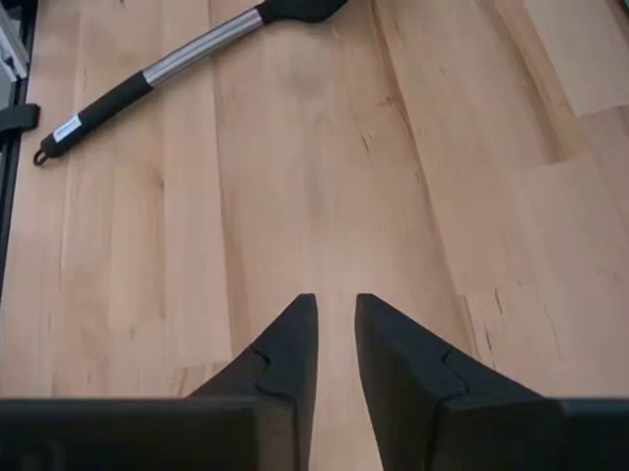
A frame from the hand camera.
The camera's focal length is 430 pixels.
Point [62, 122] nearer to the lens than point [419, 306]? no
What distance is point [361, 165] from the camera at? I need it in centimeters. 28 centimetres
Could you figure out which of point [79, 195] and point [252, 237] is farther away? point [79, 195]
